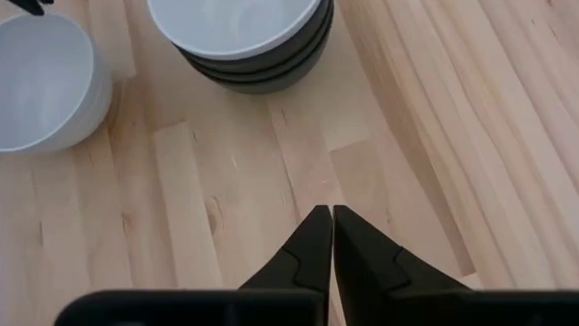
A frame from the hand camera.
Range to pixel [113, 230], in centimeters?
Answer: The camera is separated from pixel [113, 230] by 35.9 centimeters.
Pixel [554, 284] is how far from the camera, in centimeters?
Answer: Pixel [554, 284] appears at a camera distance of 28.6 centimeters.
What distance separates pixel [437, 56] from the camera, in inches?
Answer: Relative to the camera, pixel [437, 56] sits at a depth of 14.0 inches.
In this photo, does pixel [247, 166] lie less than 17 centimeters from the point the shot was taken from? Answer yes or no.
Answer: No.
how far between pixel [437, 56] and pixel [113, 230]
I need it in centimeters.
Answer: Taking depth into account, pixel [437, 56] and pixel [113, 230] are 39.0 centimeters apart.
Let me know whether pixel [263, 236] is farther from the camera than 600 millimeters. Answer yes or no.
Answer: No.
